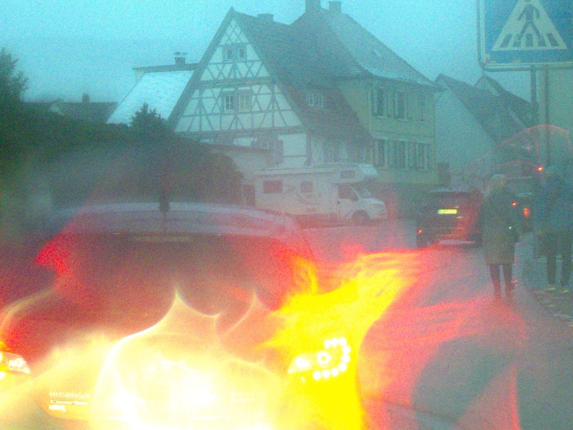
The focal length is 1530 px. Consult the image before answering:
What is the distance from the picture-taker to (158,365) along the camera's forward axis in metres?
5.52

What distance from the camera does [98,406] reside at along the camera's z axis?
5.50 metres

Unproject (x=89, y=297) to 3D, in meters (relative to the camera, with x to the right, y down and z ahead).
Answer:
(-0.72, 0.30, 5.58)

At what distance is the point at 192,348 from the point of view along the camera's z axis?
554 centimetres

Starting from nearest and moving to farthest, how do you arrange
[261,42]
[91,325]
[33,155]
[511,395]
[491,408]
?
[91,325], [491,408], [511,395], [33,155], [261,42]

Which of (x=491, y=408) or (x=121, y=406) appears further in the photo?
(x=491, y=408)

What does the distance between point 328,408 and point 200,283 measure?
2.13 feet

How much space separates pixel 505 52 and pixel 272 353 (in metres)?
7.23

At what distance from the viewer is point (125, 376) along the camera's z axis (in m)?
5.50

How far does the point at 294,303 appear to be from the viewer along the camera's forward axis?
563 centimetres

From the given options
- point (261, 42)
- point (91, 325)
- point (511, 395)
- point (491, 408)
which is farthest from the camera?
point (261, 42)

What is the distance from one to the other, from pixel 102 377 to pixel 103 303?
0.27 metres

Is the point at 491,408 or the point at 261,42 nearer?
the point at 491,408

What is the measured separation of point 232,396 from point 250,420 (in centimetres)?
11

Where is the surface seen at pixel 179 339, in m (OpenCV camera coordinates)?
(-0.39, 0.45, 5.58)

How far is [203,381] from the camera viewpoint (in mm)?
5549

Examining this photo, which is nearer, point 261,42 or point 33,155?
point 33,155

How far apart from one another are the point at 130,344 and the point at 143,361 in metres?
0.08

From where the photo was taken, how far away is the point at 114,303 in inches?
217

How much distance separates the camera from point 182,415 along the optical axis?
5.49 m

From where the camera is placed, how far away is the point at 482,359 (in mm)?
13740

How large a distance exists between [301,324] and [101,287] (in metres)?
0.74

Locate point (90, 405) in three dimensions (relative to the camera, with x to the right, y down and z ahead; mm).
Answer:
(-710, 684, 5505)
